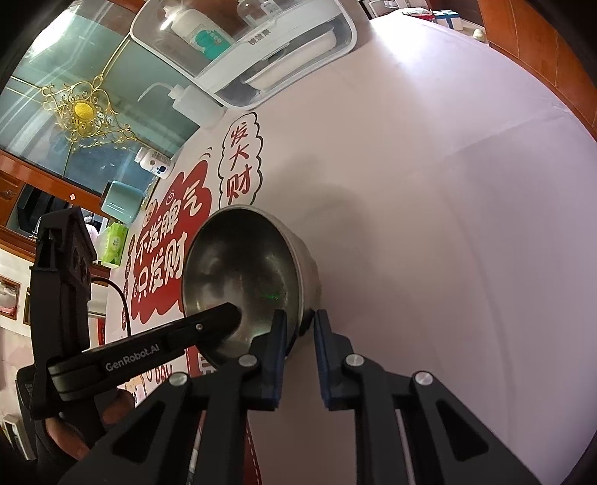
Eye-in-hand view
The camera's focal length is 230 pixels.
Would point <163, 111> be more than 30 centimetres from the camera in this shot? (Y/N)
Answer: Y
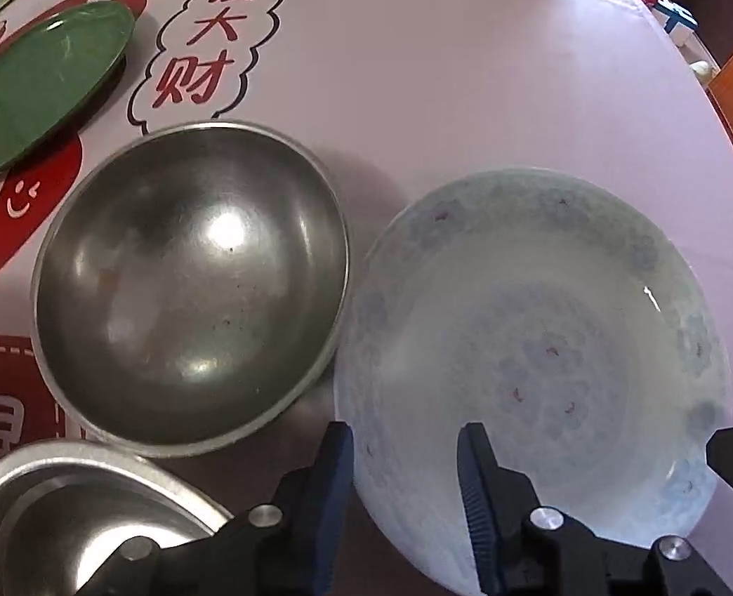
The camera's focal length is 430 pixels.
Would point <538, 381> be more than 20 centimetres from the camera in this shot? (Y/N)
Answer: N
